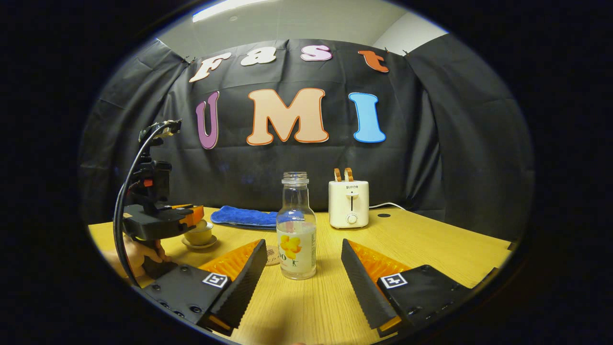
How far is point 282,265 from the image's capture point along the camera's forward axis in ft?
0.675

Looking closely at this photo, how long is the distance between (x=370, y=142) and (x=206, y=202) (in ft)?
2.967

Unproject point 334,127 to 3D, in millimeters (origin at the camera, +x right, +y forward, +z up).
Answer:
(119, 631, 242)

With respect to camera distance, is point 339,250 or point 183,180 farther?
point 183,180

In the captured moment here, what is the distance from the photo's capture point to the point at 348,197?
43.2cm

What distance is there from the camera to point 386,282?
6.1 centimetres

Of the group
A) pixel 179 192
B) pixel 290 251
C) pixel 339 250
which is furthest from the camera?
pixel 179 192

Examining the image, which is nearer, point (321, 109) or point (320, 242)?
point (320, 242)

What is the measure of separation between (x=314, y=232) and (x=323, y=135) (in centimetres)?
51.8

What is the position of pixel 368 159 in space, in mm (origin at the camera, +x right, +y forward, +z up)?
(271, 635, 86)

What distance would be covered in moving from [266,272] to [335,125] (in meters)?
0.643

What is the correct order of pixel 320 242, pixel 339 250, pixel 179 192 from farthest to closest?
pixel 179 192
pixel 320 242
pixel 339 250

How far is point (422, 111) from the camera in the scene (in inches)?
23.36

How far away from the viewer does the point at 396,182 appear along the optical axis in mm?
642

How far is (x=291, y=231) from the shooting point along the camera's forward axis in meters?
0.193

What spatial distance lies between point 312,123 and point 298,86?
0.245m

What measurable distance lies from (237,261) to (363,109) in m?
0.755

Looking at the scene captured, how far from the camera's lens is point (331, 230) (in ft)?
1.490

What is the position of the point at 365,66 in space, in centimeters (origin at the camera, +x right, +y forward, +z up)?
(33.2, 61.4, 71.9)

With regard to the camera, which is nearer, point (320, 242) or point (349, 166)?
point (320, 242)

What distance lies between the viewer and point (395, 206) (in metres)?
0.667

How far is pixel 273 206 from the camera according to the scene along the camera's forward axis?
2.219 feet

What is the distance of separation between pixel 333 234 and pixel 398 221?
0.258 meters
